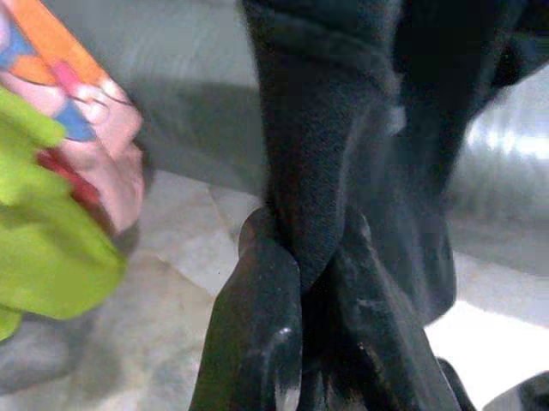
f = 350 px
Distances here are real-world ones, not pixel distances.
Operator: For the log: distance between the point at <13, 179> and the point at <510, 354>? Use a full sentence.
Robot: The direct distance between the point at <13, 179> and the point at <510, 354> works out to 814 mm.
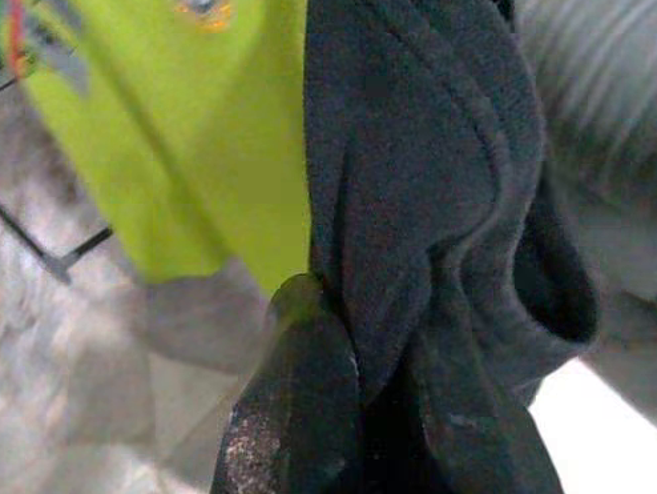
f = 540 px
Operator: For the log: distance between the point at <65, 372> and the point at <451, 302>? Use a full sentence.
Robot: The direct distance between the point at <65, 372> and the point at <451, 302> works out to 892 mm.
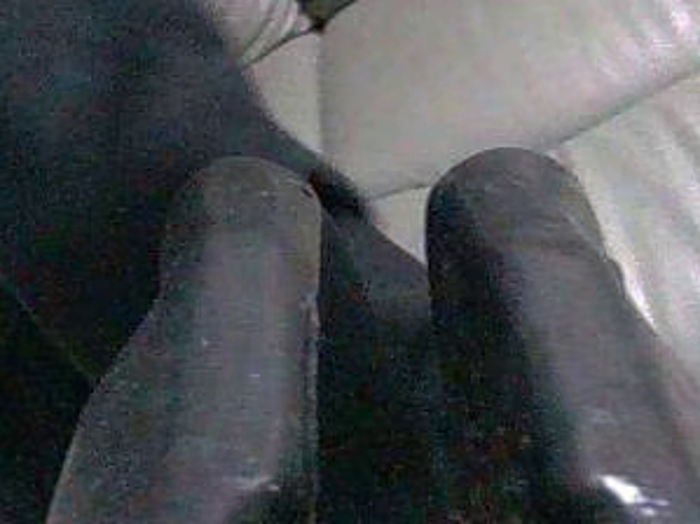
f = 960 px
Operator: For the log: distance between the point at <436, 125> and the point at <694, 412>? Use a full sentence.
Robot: The direct distance between the point at <436, 125> and the point at <694, 412> works out to 600 mm.
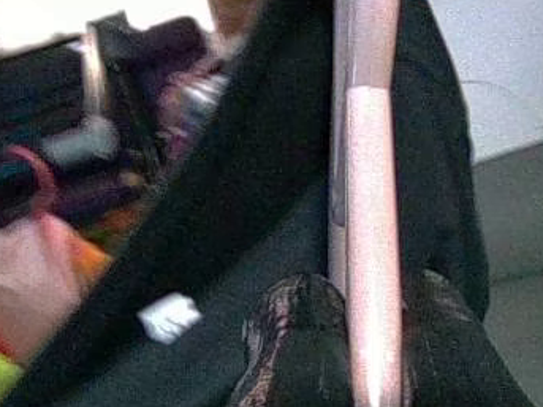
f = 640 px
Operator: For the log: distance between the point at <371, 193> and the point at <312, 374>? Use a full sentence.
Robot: The direct distance between the point at <371, 193> and the point at <312, 374> works out to 26 mm.
